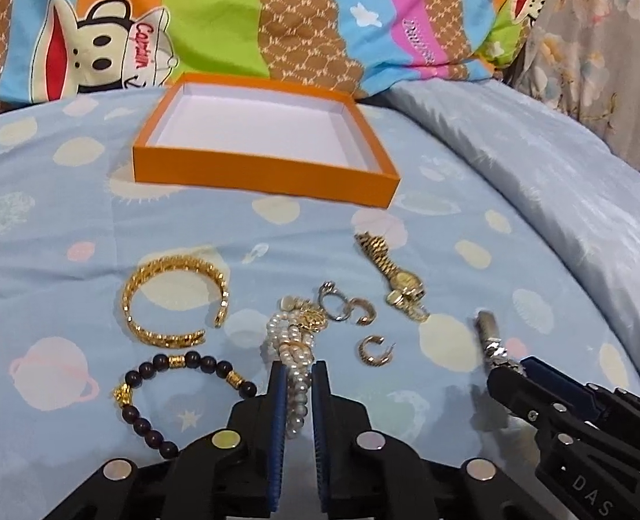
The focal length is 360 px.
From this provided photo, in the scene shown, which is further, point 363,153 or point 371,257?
point 363,153

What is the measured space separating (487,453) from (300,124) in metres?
0.357

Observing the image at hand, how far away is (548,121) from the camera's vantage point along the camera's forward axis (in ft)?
2.425

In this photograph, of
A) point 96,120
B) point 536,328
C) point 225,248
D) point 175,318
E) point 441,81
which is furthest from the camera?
point 441,81

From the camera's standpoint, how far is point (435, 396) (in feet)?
0.588

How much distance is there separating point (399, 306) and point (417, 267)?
0.047 m

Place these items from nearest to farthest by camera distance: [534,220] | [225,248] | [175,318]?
[175,318] → [225,248] → [534,220]

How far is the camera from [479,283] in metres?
0.260

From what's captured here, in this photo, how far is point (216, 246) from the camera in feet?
0.707

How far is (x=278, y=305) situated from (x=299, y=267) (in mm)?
33

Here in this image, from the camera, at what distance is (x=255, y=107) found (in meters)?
0.390

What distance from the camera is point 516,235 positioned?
1.098ft

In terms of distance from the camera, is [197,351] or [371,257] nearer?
[197,351]

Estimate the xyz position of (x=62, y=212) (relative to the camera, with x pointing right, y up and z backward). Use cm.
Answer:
(-18.0, 3.6, -20.3)

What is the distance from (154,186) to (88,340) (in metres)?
0.134

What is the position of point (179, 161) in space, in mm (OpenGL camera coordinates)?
(-100, 72, -237)

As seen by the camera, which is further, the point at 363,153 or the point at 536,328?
the point at 363,153

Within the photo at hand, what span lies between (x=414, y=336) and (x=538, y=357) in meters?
0.109

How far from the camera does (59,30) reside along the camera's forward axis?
308 mm

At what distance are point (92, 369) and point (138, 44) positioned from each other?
1.495ft

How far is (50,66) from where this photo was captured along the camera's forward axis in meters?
0.328

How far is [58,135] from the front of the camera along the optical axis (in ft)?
0.873

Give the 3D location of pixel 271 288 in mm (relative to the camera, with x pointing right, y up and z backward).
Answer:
(-28, -16, -205)
